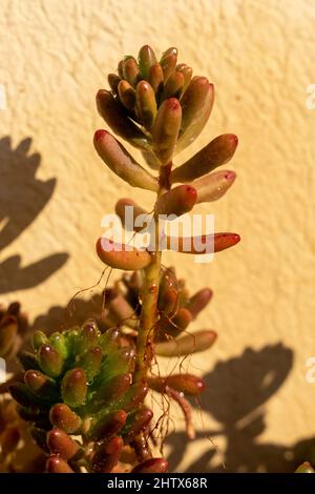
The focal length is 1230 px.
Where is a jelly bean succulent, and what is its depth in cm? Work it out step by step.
Location: (146, 294)
Edge pixels: (89, 471), (174, 48)
Span in the image = √((174 − 89)² + (471 − 48)²) = 431 px
Actual span ≈ 11.3 cm
Distance = focal length × actual span ÷ span in the image = 1230 × 11.3 ÷ 431 = 32.2 cm
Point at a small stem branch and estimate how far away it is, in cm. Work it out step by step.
Location: (151, 294)
Edge pixels: (141, 378), (170, 162)
Span in the image = √((170 − 141)² + (378 − 162)²) = 218 px
Actual span ≈ 6.0 cm
Distance = focal length × actual span ÷ span in the image = 1230 × 6.0 ÷ 218 = 33.9 cm
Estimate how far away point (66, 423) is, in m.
0.312
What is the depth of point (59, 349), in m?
0.325
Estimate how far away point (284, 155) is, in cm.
36.0
